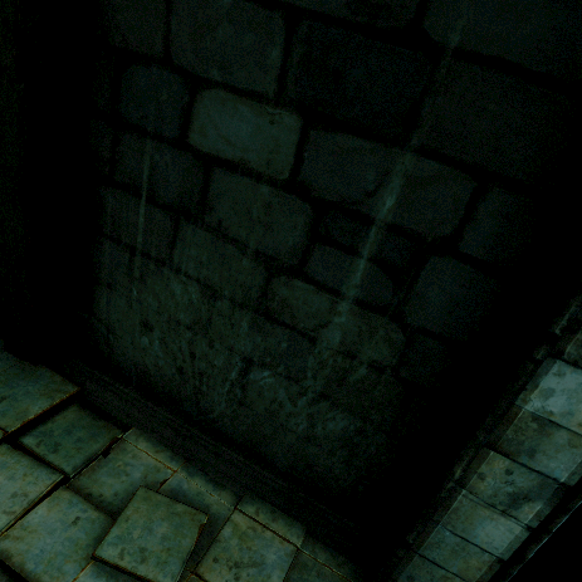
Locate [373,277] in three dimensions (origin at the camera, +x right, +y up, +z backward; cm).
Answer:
(71, 11, -348)

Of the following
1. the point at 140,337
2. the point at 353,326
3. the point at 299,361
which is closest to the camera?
the point at 353,326

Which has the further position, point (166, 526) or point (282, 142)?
point (166, 526)

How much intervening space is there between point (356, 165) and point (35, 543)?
14.1ft

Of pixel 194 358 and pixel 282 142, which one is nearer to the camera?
pixel 282 142

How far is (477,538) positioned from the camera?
2.89 metres

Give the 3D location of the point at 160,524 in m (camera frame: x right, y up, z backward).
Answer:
(-1.29, -2.30, -3.75)

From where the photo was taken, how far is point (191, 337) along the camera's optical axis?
451cm

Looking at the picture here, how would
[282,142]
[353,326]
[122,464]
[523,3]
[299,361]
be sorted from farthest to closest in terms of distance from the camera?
[122,464], [299,361], [353,326], [282,142], [523,3]

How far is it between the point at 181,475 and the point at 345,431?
1949 mm

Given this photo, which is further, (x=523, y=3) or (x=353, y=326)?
(x=353, y=326)

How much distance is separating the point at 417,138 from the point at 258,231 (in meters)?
1.53

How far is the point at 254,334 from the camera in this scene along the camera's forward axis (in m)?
4.16

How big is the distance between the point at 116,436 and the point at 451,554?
3.68 m

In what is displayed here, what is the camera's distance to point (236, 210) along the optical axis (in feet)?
12.5

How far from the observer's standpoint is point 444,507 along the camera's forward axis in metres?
2.93

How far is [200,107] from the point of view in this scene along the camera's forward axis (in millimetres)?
3640

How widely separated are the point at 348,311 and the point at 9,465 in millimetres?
3757

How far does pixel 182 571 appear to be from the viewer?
3491 millimetres

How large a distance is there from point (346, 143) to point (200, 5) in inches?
63.2

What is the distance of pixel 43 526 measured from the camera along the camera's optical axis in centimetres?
352

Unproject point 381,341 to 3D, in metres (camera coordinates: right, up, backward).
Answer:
(0.82, -0.46, -3.63)

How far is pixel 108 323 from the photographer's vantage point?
4.99m
